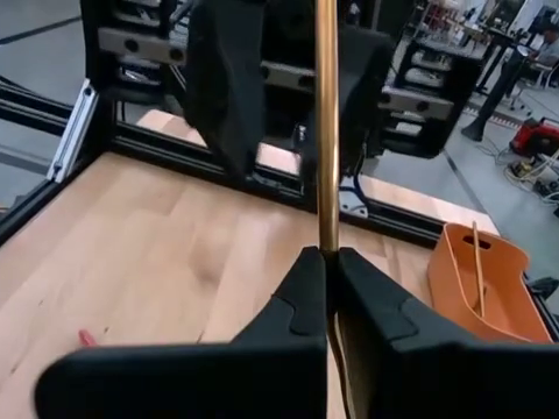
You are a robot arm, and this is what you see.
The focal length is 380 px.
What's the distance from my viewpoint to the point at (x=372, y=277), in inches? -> The point at (x=372, y=277) sits about 3.3 inches away.
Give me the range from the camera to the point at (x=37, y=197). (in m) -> The point at (x=37, y=197) sits about 0.481 metres away.
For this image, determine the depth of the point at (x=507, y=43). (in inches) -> About 173.3 inches from the camera.
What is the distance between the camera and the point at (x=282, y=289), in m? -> About 0.079 metres from the camera.
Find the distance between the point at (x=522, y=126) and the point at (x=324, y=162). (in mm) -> Estimated: 5351 millimetres.
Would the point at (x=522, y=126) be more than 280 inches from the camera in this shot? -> no
